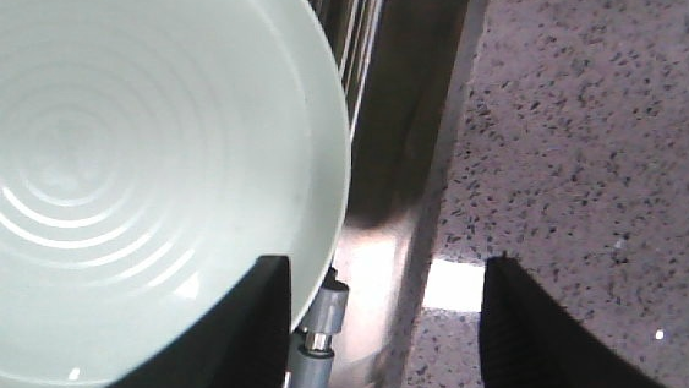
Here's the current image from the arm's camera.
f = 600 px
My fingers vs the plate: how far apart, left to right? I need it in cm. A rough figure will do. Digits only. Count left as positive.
7
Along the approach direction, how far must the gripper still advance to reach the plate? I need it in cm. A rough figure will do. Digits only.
9
